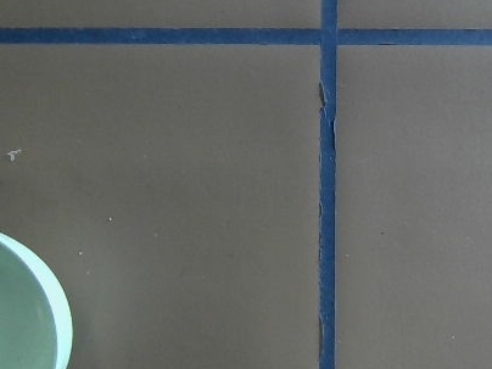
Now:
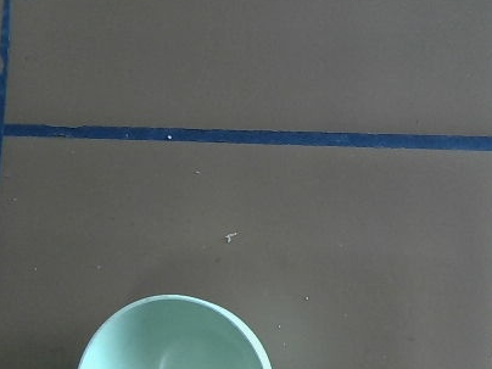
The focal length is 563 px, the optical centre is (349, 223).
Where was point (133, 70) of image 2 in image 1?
out of view
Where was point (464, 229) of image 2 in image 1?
[281, 131]
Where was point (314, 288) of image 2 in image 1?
[118, 206]
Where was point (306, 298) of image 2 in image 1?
[109, 219]
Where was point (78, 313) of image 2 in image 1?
out of view
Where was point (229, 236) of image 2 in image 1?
[12, 154]
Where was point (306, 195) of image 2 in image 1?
[100, 101]
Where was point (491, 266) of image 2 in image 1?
[311, 169]
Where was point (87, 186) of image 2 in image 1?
out of view
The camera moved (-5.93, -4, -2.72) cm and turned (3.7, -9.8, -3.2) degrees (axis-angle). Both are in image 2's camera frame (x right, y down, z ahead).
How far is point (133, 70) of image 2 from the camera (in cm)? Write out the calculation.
In image 1: out of view, so can't triangulate
Estimated depth ≈ 43.8 cm
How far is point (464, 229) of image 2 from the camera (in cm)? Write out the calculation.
In image 1: (281, 131)
Lens distortion: small
Without the rotation = (281, 131) rotated by (-3.7, 9.8, 3.2) degrees = (382, 168)
Parallax in x = 382 − 464 = -82 px
Pixels from centre = 382 − 349 = 33 px
Depth = (focal length × move right − pixels from centre × move ahead) ÷ parallax = (563 × (-5.93) − 33 × (-2.72)) ÷ (-82) = (-3338.59 − (-89.76)) ÷ (-82) = -3248.83 ÷ (-82) = 39.6 cm
